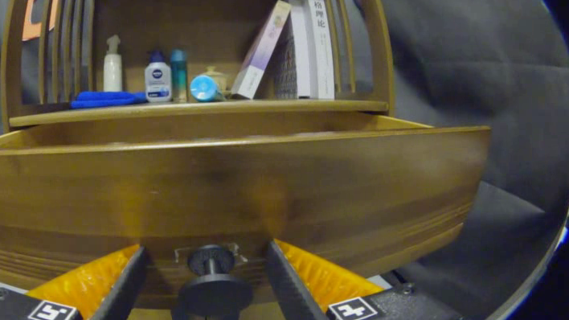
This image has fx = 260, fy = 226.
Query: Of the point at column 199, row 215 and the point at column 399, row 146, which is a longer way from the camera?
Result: the point at column 399, row 146
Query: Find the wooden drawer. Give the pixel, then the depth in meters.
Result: column 198, row 190, 0.124 m
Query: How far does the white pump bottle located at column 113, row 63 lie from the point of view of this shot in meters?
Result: roughly 0.456 m
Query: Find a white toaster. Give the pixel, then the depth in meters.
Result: not in frame
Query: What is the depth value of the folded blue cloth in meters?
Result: roughly 0.393 m
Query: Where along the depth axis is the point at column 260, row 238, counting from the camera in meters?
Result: roughly 0.148 m
